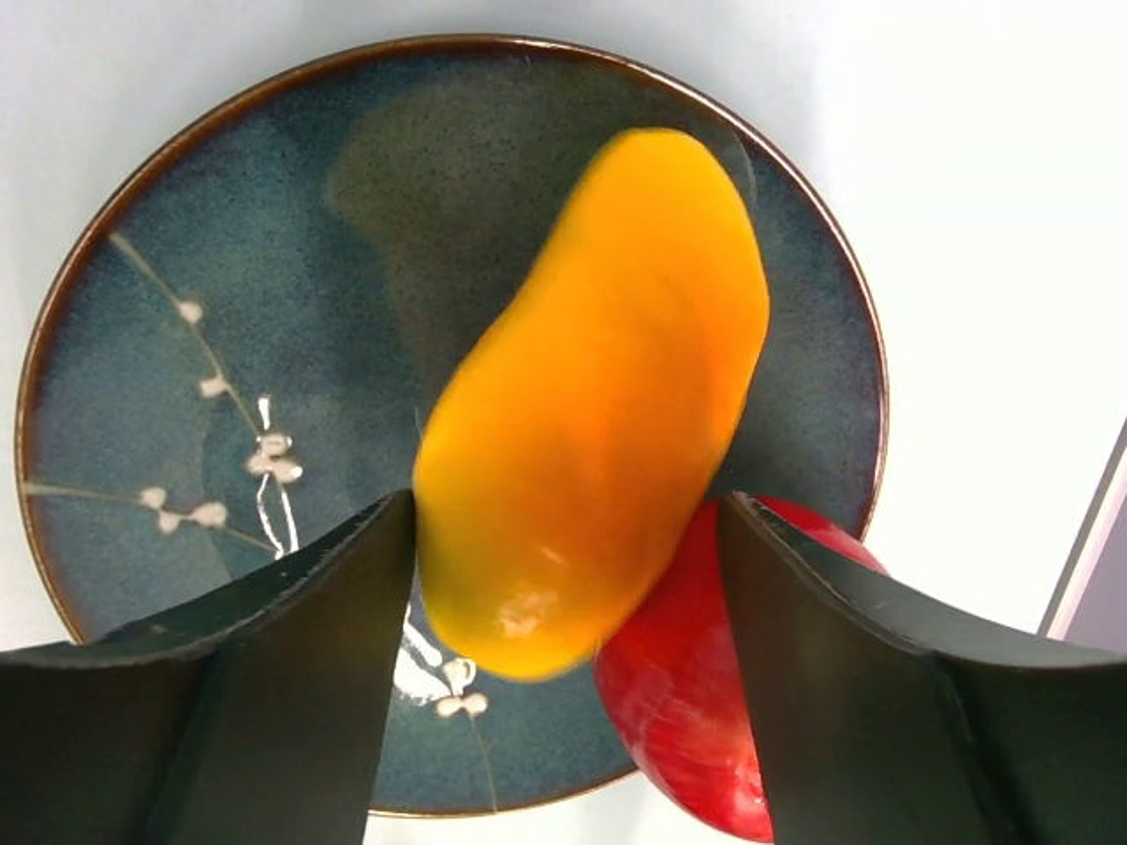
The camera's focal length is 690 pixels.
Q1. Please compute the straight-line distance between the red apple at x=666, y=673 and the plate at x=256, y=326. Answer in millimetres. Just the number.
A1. 122

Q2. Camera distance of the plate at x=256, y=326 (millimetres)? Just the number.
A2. 161

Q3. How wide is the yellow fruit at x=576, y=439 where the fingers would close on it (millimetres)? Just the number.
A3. 57

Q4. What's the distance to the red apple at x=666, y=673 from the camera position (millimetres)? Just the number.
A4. 146

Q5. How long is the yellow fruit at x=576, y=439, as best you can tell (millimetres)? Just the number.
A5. 112

